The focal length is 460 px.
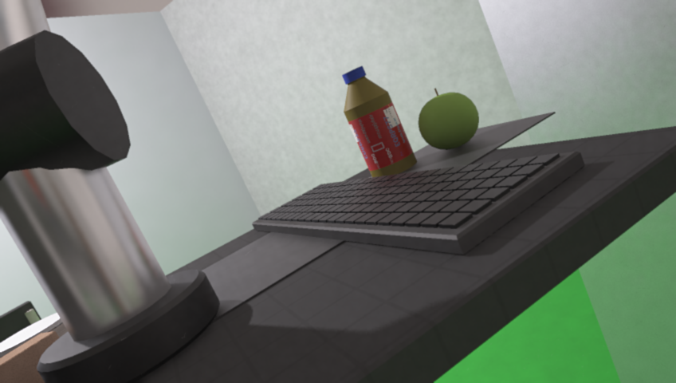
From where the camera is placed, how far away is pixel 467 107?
1.855 ft

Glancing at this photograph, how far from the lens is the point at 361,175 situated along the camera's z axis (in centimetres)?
72.5

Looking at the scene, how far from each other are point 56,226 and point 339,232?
221mm

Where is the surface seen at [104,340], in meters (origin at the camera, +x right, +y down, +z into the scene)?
(-0.158, 0.100, 0.312)

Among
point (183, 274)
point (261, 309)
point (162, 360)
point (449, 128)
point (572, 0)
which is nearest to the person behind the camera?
point (162, 360)

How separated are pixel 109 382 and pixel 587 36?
30.93 inches

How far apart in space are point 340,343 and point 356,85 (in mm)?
413

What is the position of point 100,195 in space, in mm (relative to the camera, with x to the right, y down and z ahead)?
(-175, 3, 340)

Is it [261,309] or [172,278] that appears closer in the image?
[261,309]

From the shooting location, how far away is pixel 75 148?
31.4cm

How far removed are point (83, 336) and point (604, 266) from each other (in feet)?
3.015

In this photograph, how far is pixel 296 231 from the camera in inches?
20.47

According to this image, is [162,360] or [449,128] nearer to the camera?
[162,360]

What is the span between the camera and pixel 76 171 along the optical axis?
0.329 metres

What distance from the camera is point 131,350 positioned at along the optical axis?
31.1cm

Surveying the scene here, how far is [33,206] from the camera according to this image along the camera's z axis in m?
0.315

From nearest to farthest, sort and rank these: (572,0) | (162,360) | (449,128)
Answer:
(162,360) → (449,128) → (572,0)

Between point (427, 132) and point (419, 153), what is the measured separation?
9.6 cm

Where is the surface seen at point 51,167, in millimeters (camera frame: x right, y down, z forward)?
(-197, -17, 317)

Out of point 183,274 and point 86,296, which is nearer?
point 86,296

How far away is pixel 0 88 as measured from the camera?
0.965 ft

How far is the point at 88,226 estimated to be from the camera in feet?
1.078

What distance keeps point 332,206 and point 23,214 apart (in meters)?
0.286
